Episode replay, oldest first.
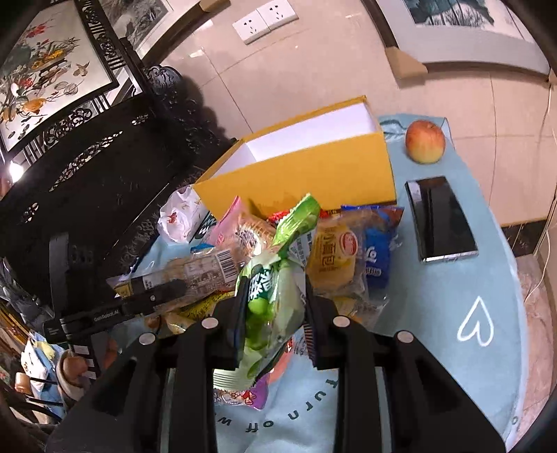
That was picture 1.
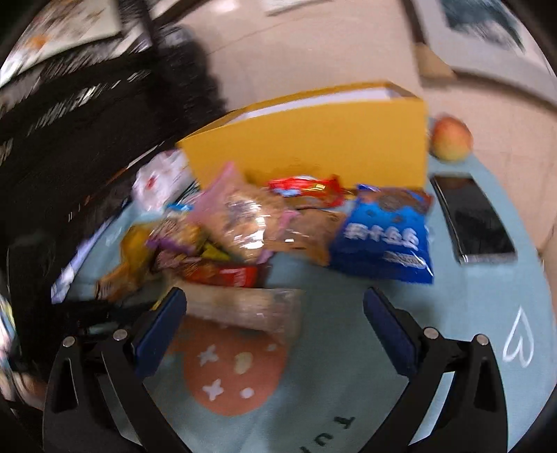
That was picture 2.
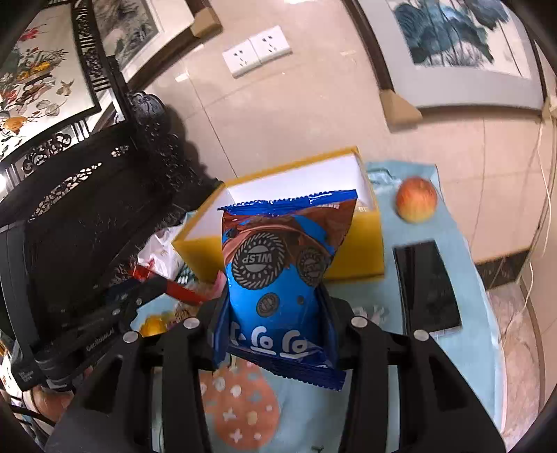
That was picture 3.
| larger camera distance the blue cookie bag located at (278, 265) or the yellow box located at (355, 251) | the yellow box |
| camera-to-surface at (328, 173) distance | 43 centimetres |
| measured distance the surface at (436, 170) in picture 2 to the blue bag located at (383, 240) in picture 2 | 20 centimetres |
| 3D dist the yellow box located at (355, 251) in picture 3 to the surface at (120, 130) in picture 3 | 69 centimetres |
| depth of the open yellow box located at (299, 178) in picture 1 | 28 centimetres |
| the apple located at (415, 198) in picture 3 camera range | 29 centimetres |
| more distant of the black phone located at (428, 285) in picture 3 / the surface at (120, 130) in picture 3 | the surface at (120, 130) in picture 3 |
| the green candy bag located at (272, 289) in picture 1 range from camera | 10 centimetres |
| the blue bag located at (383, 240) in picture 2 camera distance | 15 centimetres |
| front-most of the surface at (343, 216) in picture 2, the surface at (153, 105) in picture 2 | the surface at (343, 216) in picture 2 |
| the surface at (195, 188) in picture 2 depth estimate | 43 centimetres |
